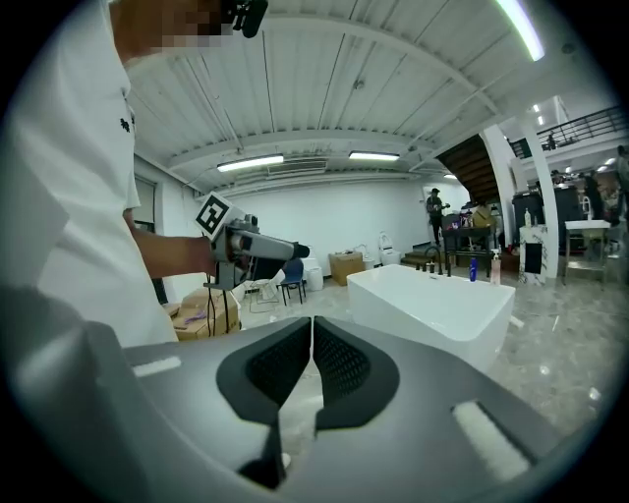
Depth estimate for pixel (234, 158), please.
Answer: 241cm
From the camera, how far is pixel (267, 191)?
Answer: 362cm
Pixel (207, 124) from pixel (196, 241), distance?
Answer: 246cm
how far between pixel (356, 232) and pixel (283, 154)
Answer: 262cm
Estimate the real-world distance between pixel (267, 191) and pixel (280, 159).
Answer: 144cm
